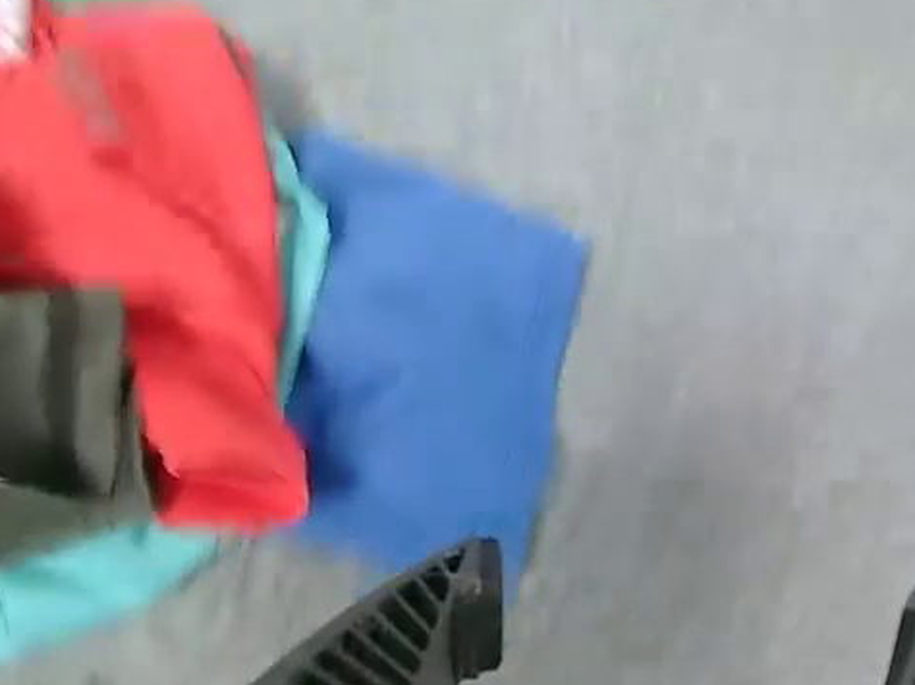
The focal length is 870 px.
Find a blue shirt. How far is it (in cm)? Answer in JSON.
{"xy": [425, 369], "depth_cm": 33.1}
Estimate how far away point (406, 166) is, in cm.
35.4
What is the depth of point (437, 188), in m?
0.35
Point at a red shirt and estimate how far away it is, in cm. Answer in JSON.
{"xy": [166, 209], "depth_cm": 27.6}
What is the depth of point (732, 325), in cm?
37.4
